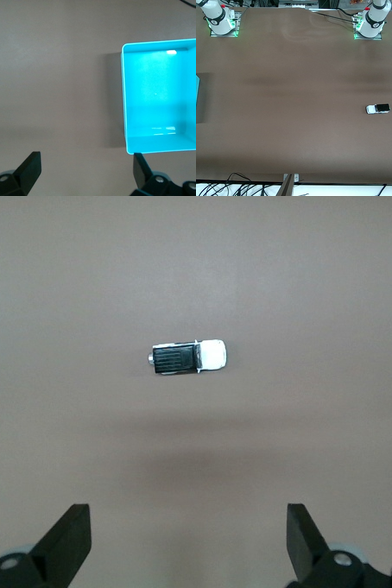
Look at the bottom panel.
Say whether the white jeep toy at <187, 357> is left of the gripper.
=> yes
